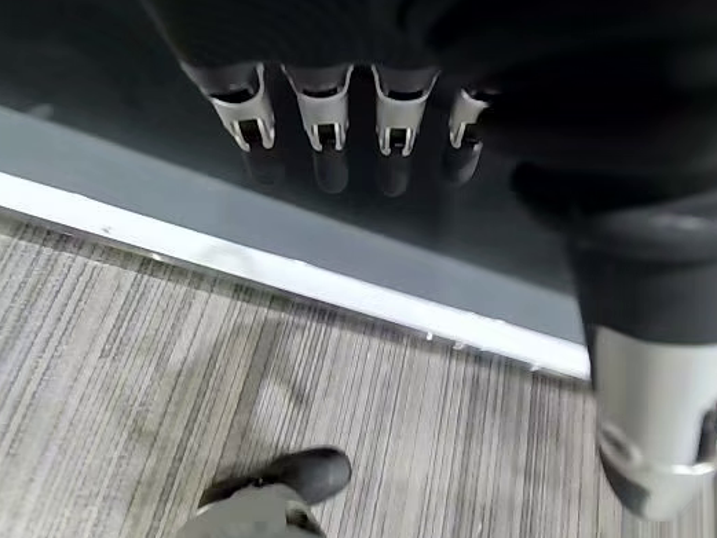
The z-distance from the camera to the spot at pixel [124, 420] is 539 millimeters.
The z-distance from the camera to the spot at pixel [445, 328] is 513 millimeters.
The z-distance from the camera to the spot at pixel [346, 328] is 633 millimeters.
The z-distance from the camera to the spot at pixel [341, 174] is 207 millimeters.
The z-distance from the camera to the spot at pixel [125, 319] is 579 millimeters.
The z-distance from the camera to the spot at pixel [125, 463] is 524 millimeters.
